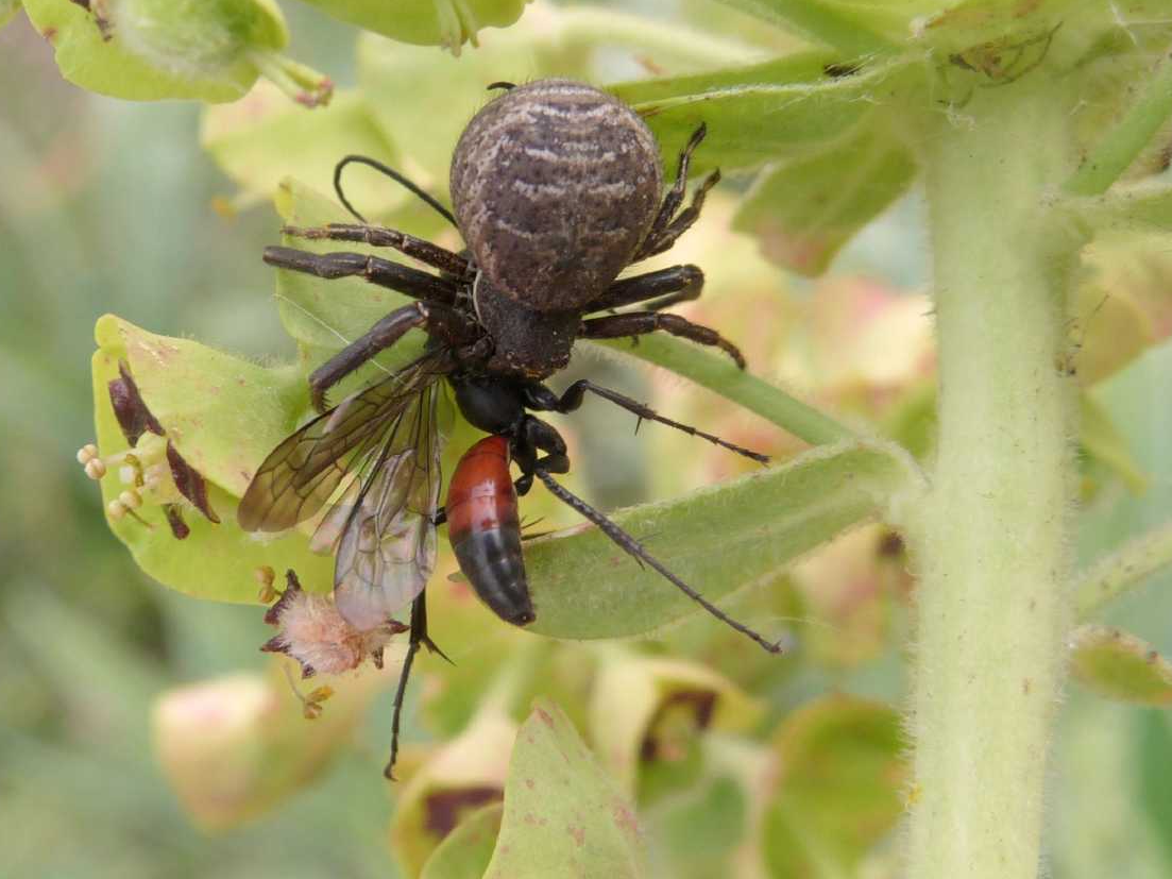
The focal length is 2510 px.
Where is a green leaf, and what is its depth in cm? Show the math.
Position in the image: (706, 542)
Endpoints: (539, 606), (905, 466)
Span in pixels = sqrt((905 - 539)^2 + (606 - 466)^2) = 392 px
Physical span ≈ 1.2 cm
Depth = focal length * physical span / span in pixels = 2510 * 1.2 / 392 = 7.7 cm
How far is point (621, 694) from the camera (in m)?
0.094
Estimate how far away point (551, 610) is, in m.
0.079
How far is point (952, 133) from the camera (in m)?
0.079
